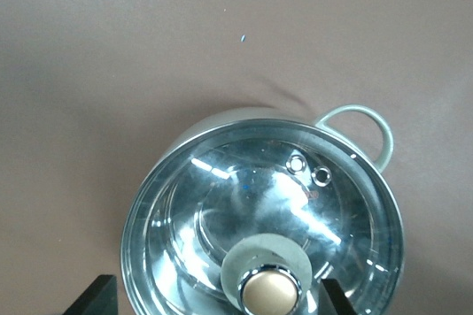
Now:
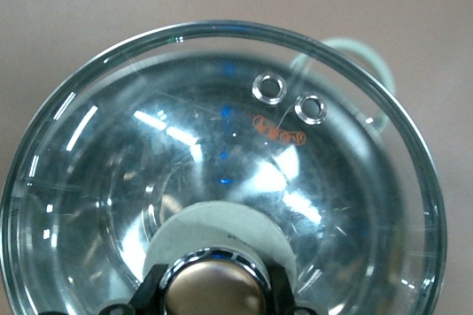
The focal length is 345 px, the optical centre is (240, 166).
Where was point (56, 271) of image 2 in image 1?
[149, 270]
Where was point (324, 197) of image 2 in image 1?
[342, 216]
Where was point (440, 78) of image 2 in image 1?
[434, 107]
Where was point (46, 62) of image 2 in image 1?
[112, 97]
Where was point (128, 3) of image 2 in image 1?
[179, 49]
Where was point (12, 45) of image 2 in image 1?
[85, 84]
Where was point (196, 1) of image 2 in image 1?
[234, 47]
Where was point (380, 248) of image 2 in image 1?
[382, 253]
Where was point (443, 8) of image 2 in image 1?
[437, 50]
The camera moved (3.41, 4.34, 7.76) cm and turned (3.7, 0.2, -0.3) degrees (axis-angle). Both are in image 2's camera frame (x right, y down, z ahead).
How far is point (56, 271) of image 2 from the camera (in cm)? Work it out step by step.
Match in image 1: (149, 270)
Lens distortion: small
With the camera's turn undone = (149, 270) rotated by (-3.7, -0.2, 0.3) degrees = (145, 294)
Disparity in x = 145 - 56 = 89 px
Pixels from centre = 145 - 240 = -95 px
Depth = (focal length * move right - pixels from centre * move ahead) / disparity = (345 * 3.41 - (-95) * 7.76) / 89 = (1176.45 - (-737.2)) / 89 = 1913.65 / 89 = 21.5 cm
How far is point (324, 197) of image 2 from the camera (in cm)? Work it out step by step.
Match in image 1: (342, 216)
Lens distortion: small
With the camera's turn undone = (342, 216) rotated by (-3.7, -0.2, 0.3) degrees = (342, 239)
Disparity in y = 239 - 197 = 42 px
Pixels from centre = 239 - 166 = 73 px
Depth = (focal length * move down - pixels from centre * move ahead) / disparity = (345 * 4.34 - 73 * 7.76) / 42 = (1497.3 - 566.48) / 42 = 930.82 / 42 = 22.2 cm
